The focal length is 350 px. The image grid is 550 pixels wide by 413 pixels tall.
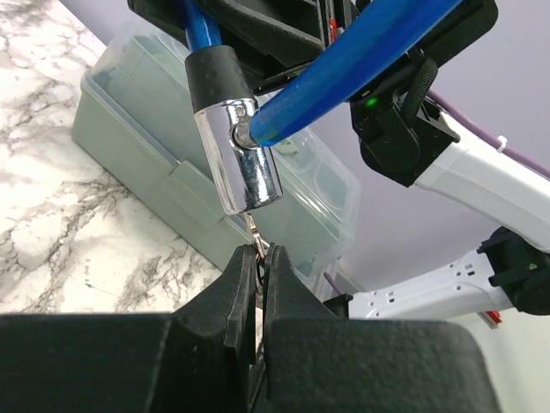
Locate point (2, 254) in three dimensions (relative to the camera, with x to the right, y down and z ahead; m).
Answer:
(-0.300, 0.053, 0.379)

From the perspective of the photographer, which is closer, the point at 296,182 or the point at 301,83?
the point at 301,83

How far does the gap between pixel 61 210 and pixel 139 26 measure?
10.05 inches

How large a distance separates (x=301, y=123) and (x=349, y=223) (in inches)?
16.43

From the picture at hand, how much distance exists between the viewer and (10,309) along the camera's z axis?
35.7 cm

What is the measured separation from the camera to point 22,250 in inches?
15.52

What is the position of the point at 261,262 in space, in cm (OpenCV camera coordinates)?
(-0.5, 2.1, 12.7)

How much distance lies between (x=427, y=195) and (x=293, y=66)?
0.608m

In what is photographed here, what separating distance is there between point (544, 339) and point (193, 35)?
2585mm

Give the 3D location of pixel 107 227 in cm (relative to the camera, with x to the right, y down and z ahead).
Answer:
(-23.3, 2.9, 48.0)

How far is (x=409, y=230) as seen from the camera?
750 millimetres

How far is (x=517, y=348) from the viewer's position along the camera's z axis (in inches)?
78.42

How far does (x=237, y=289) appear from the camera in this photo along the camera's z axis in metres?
0.093

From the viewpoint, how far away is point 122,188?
533 mm

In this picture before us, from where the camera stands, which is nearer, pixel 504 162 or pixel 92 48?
pixel 504 162

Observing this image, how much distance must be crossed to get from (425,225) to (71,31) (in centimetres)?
79.7

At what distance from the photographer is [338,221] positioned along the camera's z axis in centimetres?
48.3

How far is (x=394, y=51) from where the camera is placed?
74 mm

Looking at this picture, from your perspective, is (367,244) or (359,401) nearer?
(359,401)

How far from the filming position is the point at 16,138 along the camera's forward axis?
1.515ft

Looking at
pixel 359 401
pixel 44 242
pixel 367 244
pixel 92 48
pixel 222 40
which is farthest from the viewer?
pixel 367 244

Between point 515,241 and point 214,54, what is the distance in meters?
0.398

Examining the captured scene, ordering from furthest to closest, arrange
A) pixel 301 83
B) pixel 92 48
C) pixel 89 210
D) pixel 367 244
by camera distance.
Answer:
pixel 367 244, pixel 92 48, pixel 89 210, pixel 301 83
